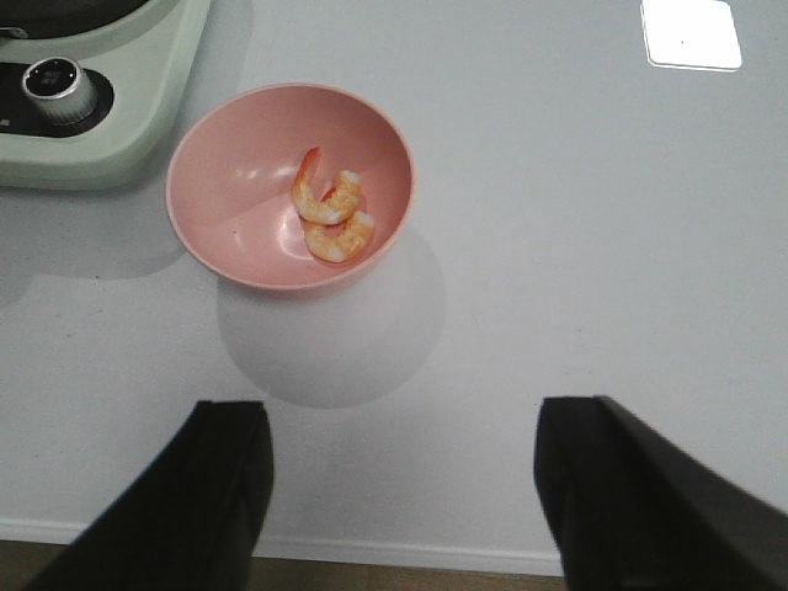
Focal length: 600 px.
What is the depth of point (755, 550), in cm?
6.7
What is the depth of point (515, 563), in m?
0.306
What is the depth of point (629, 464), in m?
0.089
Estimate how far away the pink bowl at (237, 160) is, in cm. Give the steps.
Actual size ≈ 12.3 cm
Opposite edges: (261, 288), (318, 85)
Size in pixels = √((318 − 261)² + (288 − 85)²) = 211 px
Distance = focal length × actual size ÷ size in pixels = 600 × 12.3 ÷ 211 = 35.0 cm
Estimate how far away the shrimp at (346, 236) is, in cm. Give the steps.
Actual size ≈ 4.0 cm
Opposite edges: (308, 246), (372, 230)
Size in pixels = √((372 − 308)² + (246 − 230)²) = 66 px
Distance = focal length × actual size ÷ size in pixels = 600 × 4.0 ÷ 66 = 36.4 cm
